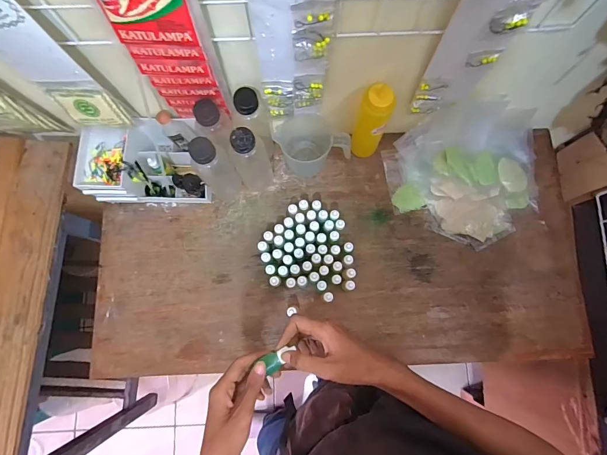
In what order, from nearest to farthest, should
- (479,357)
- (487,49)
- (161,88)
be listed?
1. (487,49)
2. (161,88)
3. (479,357)

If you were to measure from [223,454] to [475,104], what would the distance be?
67.9 centimetres

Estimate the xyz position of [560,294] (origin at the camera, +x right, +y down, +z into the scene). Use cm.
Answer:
(51.6, 13.6, 64.1)

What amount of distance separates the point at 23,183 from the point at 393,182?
720 millimetres

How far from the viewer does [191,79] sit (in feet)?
1.633

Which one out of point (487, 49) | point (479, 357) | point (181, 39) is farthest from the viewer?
point (479, 357)

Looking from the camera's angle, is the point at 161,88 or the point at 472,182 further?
the point at 472,182

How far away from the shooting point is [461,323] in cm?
64.6

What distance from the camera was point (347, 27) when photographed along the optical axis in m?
0.443

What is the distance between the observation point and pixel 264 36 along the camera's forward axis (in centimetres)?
42.9

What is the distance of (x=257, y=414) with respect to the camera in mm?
1300

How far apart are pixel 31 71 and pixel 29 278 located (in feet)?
1.141

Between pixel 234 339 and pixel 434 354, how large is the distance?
397 millimetres

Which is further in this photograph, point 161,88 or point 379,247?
point 379,247

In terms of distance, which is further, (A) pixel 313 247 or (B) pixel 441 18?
(A) pixel 313 247

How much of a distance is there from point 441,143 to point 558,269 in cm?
35.0

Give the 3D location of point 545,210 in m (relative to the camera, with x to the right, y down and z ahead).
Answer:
(0.522, -0.037, 0.696)

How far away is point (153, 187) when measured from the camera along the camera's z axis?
2.268ft

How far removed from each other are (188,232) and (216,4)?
42.3cm

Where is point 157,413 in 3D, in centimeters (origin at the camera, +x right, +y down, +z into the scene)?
(-46.3, 59.1, 102.2)

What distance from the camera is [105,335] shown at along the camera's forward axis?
0.641 metres

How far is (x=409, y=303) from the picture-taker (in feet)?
2.154

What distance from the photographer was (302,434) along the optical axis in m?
0.491
